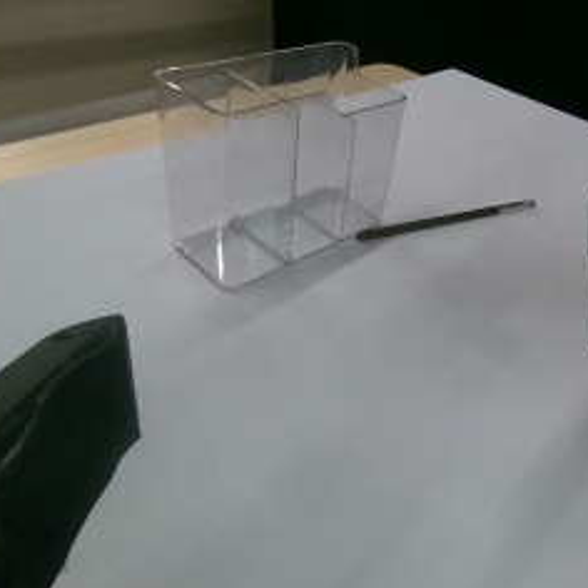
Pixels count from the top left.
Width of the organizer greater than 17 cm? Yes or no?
no
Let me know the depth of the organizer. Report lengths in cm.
24.9
